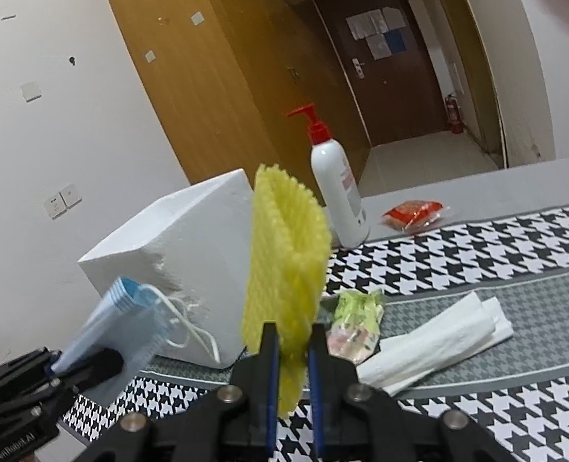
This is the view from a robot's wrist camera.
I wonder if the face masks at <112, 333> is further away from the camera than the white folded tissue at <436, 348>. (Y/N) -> N
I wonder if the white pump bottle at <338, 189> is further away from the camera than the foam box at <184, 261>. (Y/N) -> Y
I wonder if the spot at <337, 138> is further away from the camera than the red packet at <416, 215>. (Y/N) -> Y
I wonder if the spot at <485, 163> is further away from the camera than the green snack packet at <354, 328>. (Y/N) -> Y
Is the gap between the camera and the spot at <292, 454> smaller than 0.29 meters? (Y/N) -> Y
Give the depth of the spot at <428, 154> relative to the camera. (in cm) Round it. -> 285
